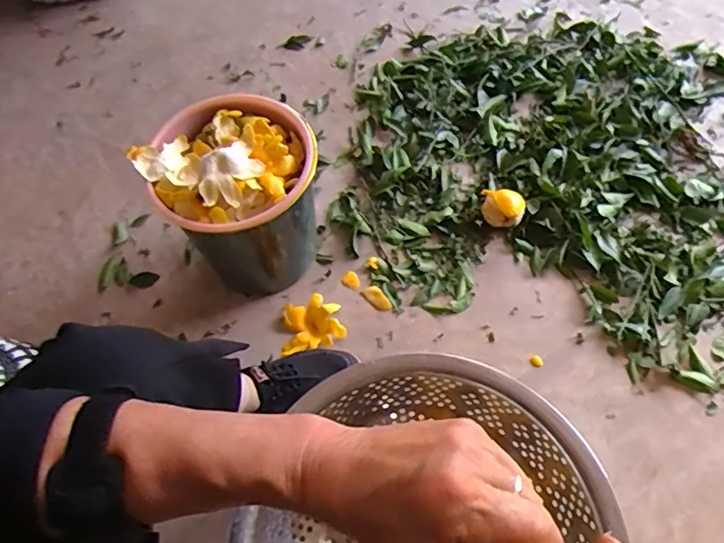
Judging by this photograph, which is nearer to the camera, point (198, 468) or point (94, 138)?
point (198, 468)

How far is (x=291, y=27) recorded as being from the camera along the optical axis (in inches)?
44.73

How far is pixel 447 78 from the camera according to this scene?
1033 mm

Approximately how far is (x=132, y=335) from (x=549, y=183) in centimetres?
74.7

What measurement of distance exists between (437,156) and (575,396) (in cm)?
47.0

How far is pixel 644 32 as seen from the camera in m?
1.101

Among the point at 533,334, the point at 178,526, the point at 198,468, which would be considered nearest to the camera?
the point at 198,468

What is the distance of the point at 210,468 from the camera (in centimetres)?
26.4

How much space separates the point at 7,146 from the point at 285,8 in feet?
2.055

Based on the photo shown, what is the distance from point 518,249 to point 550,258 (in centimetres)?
5.2

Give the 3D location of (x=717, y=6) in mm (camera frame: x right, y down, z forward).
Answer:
(752, -560, 1128)

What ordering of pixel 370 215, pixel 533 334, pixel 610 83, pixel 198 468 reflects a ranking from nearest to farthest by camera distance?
1. pixel 198 468
2. pixel 533 334
3. pixel 370 215
4. pixel 610 83

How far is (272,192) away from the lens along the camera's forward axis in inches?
26.64

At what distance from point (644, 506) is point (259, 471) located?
2.098ft

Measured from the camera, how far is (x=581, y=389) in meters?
0.770

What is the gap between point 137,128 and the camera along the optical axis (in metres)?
1.061

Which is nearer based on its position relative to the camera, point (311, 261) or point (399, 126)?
point (311, 261)

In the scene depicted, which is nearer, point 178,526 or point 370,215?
point 178,526

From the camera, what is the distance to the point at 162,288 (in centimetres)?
88.1

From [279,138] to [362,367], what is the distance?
0.317 meters

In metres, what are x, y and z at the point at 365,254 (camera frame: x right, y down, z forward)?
(0.005, -0.028, 0.886)

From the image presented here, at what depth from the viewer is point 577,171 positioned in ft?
3.048

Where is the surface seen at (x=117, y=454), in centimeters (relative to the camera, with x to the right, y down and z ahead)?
(-12.4, 9.3, 27.0)
